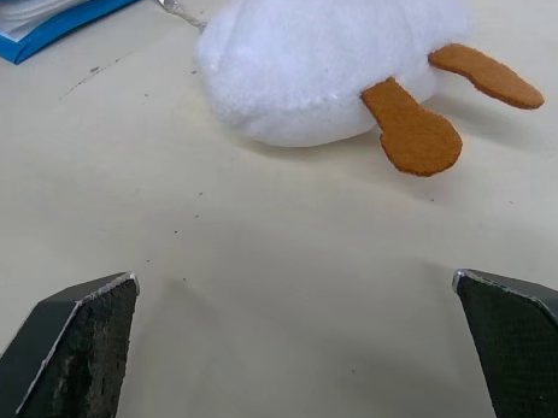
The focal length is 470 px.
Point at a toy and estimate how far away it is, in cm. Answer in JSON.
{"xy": [328, 48], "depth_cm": 13.5}
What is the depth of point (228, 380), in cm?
11.2
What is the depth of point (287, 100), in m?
0.135
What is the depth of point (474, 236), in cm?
13.4
